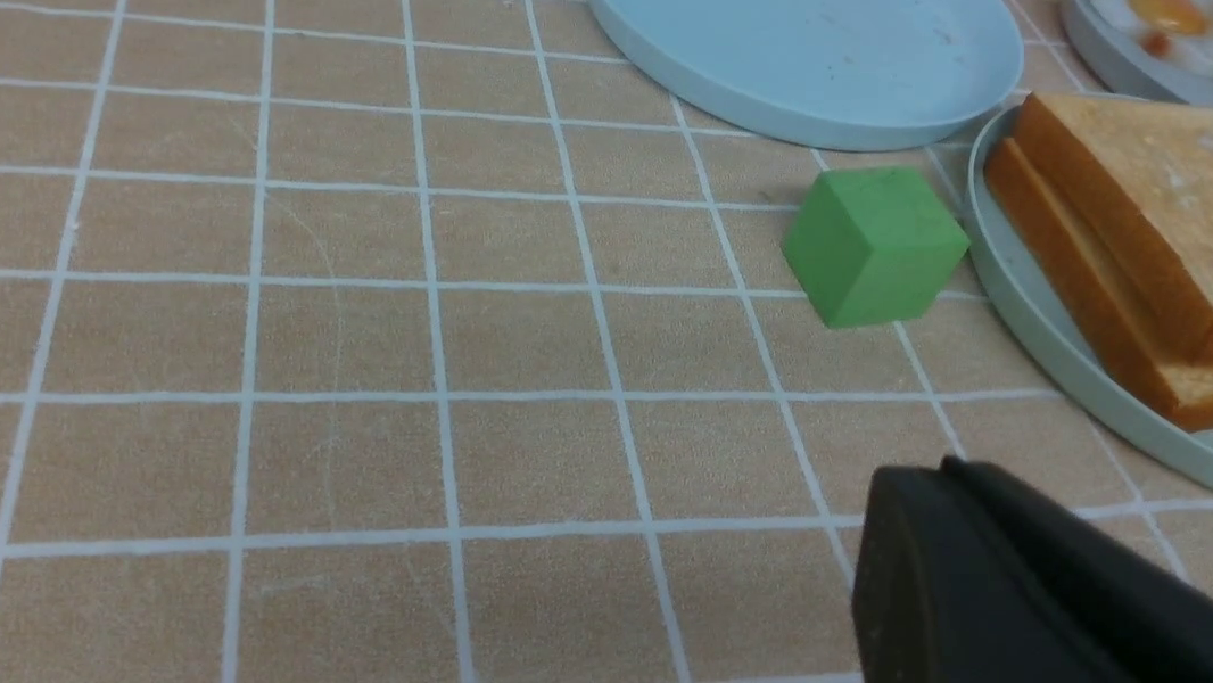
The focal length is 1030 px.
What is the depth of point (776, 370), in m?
0.289
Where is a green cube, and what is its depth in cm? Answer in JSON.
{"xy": [872, 245], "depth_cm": 28.4}
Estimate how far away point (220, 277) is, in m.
0.268
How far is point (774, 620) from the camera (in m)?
0.235
